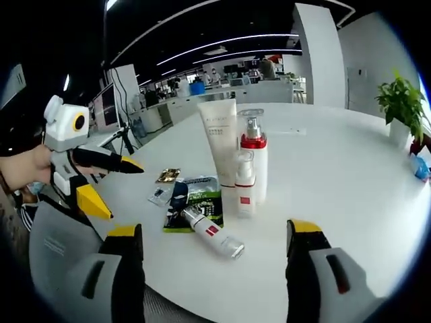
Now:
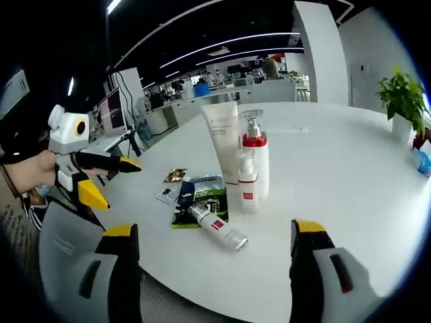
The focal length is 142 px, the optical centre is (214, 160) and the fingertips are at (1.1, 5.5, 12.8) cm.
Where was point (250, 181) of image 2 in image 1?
[248, 185]
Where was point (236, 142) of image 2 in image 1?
[233, 143]
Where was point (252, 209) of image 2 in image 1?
[248, 214]
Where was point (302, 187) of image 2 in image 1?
[299, 190]
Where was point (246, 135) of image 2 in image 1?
[244, 136]
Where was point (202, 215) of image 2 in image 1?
[197, 219]
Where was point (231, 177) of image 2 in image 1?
[227, 179]
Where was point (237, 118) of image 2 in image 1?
[236, 117]
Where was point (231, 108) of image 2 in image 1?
[229, 107]
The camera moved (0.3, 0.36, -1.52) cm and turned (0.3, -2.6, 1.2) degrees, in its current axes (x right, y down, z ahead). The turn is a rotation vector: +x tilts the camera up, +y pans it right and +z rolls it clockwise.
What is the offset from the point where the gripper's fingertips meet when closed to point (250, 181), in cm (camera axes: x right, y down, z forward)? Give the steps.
Same point in image 1: (248, 185)
Lens distortion: small
Without the rotation = (248, 185) rotated by (-0.3, 2.6, -1.2) degrees = (255, 185)
Parallax in x = 255 - 250 = 5 px, too small to triangulate
Depth by eye ~ 19.9 cm
Right of the camera = (x - centre x) * depth / focal length = (250 - 214) * 19.9 / 142 = 5.0 cm
Down from the camera = (y - centre y) * depth / focal length = (181 - 160) * 19.9 / 142 = 2.9 cm
Offset = (right, down, depth) - fingertips = (5.0, 2.9, 19.9) - (1.1, 5.5, 12.8) = (3.9, -2.6, 7.1) cm
Is that point where the fingertips would close? no
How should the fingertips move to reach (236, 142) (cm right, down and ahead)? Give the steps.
Same point in image 1: (233, 143)
Lens distortion: small
Without the rotation = (233, 143) rotated by (-0.3, 2.6, -1.2) degrees = (239, 143)
Parallax in x = 239 - 236 = 3 px, too small to triangulate
Depth by eye ~ 22.9 cm
Right of the camera = (x - centre x) * depth / focal length = (236 - 214) * 22.9 / 142 = 3.5 cm
Down from the camera = (y - centre y) * depth / focal length = (142 - 160) * 22.9 / 142 = -2.9 cm
Offset = (right, down, depth) - fingertips = (3.5, -2.9, 22.9) - (1.1, 5.5, 12.8) = (2.4, -8.4, 10.1) cm
Is that point where the fingertips would close? no
